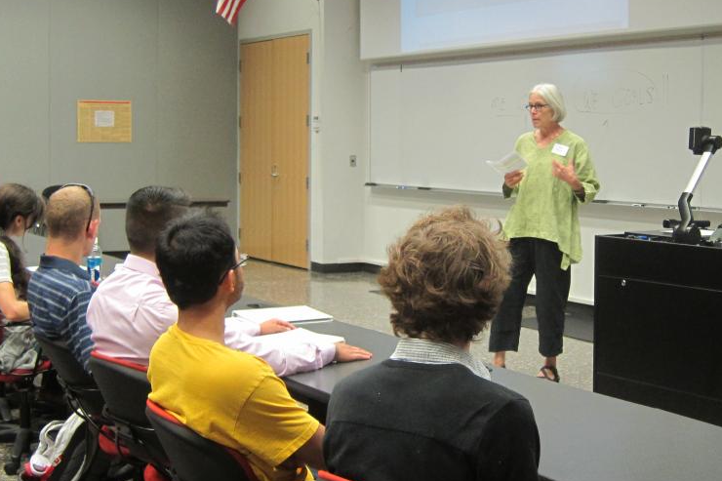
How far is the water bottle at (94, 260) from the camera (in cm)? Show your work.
Opposite edges: (97, 236), (93, 283)
Physical size ≈ 20.0 cm
Size in pixels = √((97 - 93)² + (283 - 236)²) = 47 px
Focal length ≈ 920 px
Distance from the camera = focal length · physical size / size in pixels = 920 · 20.0 / 47 = 391.5 cm
